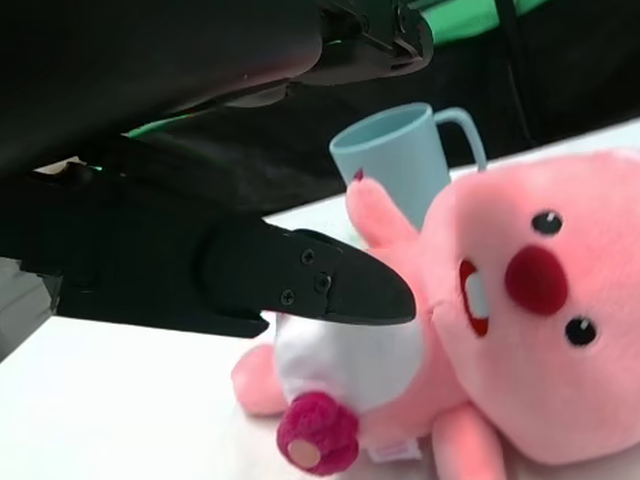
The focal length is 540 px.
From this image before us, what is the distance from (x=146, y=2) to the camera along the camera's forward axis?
0.062m

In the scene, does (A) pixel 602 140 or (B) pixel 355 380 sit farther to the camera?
(A) pixel 602 140

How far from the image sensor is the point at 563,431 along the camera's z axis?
182 millimetres

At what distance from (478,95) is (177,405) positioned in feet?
2.434

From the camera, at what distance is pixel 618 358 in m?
0.171

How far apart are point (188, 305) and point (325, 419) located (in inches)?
4.41

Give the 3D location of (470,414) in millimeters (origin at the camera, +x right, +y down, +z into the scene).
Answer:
(58, 67, 211)

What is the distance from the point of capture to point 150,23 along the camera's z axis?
0.207 feet

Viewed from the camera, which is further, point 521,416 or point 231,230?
point 521,416

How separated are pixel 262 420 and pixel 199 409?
0.057m

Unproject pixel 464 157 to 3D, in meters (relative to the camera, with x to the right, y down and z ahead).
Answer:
(0.252, -0.145, 0.929)

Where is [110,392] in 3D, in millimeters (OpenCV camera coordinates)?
(-158, 115, 418)

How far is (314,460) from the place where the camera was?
0.204 metres

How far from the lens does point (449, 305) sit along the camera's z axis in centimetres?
19.1

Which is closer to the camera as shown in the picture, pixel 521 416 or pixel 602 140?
pixel 521 416

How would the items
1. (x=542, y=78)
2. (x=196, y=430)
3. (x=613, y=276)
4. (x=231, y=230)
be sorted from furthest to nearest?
(x=542, y=78), (x=196, y=430), (x=613, y=276), (x=231, y=230)

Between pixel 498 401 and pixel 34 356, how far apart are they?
1.662 feet

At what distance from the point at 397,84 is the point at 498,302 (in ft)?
2.649

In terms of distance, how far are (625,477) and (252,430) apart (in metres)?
0.190

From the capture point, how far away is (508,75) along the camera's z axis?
0.875 meters

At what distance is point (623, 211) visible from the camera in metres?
0.175

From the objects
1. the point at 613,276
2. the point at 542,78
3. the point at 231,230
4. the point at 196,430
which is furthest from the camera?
the point at 542,78

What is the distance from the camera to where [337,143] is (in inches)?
16.12
